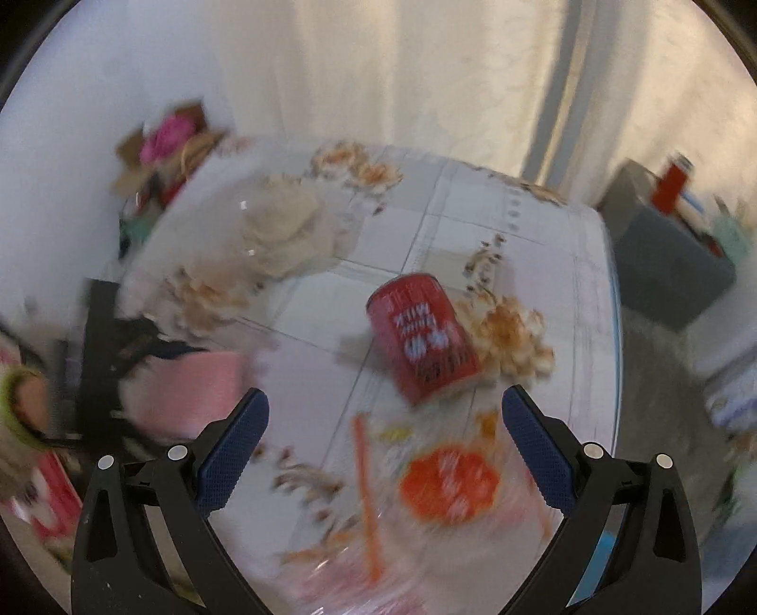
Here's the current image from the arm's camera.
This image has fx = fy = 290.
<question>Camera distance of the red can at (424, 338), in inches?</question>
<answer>Estimated at 6.6 in.</answer>
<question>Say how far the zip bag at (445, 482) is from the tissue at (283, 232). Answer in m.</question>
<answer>Just about 0.279 m.</answer>
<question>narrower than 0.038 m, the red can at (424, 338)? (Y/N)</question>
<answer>N.</answer>
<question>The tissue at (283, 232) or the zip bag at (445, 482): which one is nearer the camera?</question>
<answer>The zip bag is closer.</answer>
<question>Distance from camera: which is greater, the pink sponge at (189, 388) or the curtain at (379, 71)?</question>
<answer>The curtain is the farther one.</answer>
